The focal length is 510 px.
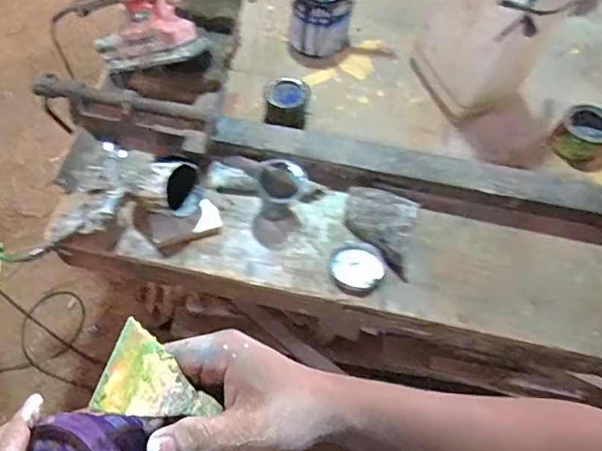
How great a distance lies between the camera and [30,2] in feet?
6.361

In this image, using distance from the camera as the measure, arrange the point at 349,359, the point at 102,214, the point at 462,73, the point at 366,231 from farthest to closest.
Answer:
the point at 349,359, the point at 462,73, the point at 366,231, the point at 102,214

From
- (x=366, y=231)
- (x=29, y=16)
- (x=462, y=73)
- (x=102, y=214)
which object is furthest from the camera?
(x=29, y=16)

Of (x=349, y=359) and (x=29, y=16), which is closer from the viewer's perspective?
(x=349, y=359)

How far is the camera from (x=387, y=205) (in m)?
0.808

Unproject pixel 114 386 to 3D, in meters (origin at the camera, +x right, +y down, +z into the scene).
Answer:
(-0.119, 0.103, 0.317)

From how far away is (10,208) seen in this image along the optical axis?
5.217 feet

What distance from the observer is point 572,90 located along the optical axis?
102.6 cm

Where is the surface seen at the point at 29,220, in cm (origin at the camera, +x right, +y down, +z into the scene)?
(-90.2, -1.2, 157.5)

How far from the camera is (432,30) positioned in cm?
88.6

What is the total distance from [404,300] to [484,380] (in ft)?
2.540

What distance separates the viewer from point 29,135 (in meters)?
1.708

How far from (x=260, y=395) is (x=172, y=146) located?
1.889 ft

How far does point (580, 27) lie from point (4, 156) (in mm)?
1695

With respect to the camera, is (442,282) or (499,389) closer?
(442,282)

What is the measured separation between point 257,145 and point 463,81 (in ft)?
1.205

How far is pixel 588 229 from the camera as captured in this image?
834 mm

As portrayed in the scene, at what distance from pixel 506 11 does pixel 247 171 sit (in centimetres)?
41.7

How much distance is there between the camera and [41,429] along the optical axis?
33.4cm

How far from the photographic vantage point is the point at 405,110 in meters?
0.948

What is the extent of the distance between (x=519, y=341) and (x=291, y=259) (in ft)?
1.062

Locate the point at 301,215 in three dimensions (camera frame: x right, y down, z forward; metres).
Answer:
(-0.004, -0.017, 0.831)

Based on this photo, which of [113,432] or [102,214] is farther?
[102,214]
